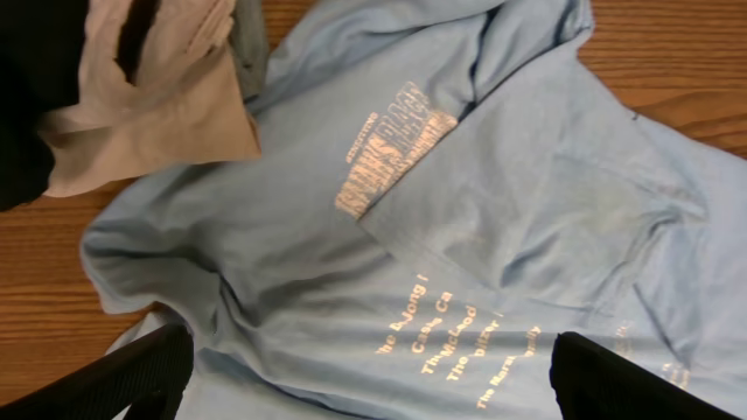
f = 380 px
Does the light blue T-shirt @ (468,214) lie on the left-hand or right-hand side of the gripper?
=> I'd say right.
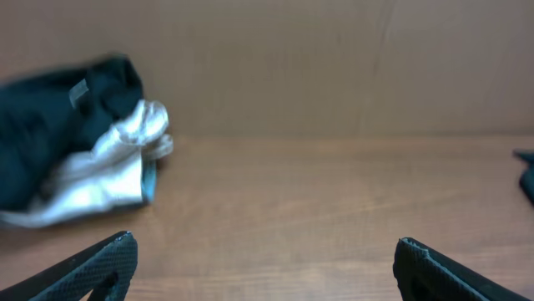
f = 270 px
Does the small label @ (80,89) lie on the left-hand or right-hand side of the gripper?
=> I'd say left.
